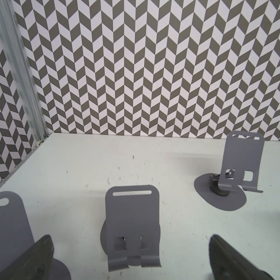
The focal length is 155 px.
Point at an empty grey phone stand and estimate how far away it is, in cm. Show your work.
Location: (132, 225)
Opposite edges: (128, 186), (131, 265)
Size in the image = √((131 − 128)² + (265 − 186)²) = 79 px
Physical size ≈ 8.5 cm
Depth = focal length × physical size ÷ size in the image = 155 × 8.5 ÷ 79 = 16.7 cm
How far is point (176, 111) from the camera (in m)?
0.451
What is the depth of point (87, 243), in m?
0.211
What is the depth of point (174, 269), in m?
0.189
